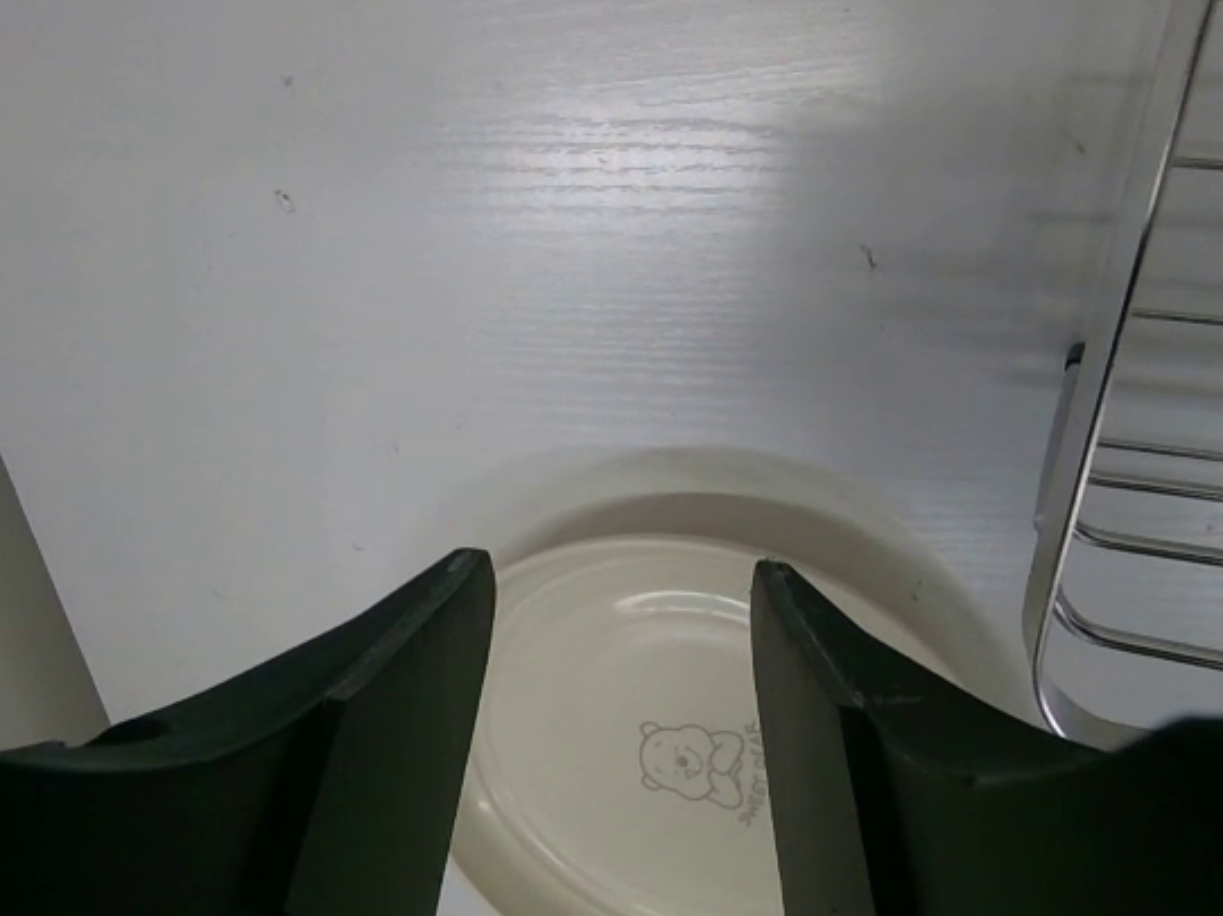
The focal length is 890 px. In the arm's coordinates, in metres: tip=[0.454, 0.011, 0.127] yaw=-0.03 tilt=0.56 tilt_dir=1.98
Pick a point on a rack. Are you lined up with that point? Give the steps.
Rack: pixel (1070, 471)
Where the gripper would land: (733, 395)
Offset right in the image ~ 0.090 m
Offset up in the image ~ -0.013 m
Image right, in the arm's axes = (cos(yaw), sin(yaw)) = (cos(-0.03), sin(-0.03)) = (1.000, -0.030)
Image up, in the arm's axes = (-sin(yaw), cos(yaw)) = (0.030, 1.000)
Move = offset right * image right + offset up * image up = 0.090 * (1.000, -0.030) + (-0.013) * (0.030, 1.000) = (0.090, -0.016) m
New position = tip + move = (0.454, 0.011) + (0.090, -0.016) = (0.544, -0.005) m
Distance to move = sqrt(0.090**2 + (-0.016)**2) = 0.091 m
Lined up (within 0.02 m)? 0.091 >= 0.02, so no
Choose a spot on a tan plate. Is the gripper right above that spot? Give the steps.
Tan plate: pixel (613, 828)
Where the gripper would land: (733, 395)
Offset right in the image ~ -0.039 m
Offset up in the image ~ -0.174 m
Image right, in the arm's axes = (cos(yaw), sin(yaw)) = (cos(-0.03), sin(-0.03)) = (1.000, -0.030)
Image up, in the arm's axes = (-sin(yaw), cos(yaw)) = (0.030, 1.000)
Move = offset right * image right + offset up * image up = -0.039 * (1.000, -0.030) + (-0.174) * (0.030, 1.000) = (-0.044, -0.173) m
New position = tip + move = (0.454, 0.011) + (-0.044, -0.173) = (0.410, -0.162) m
Distance to move = sqrt((-0.044)**2 + (-0.173)**2) = 0.179 m
Lined up (within 0.02 m)? 0.179 >= 0.02, so no
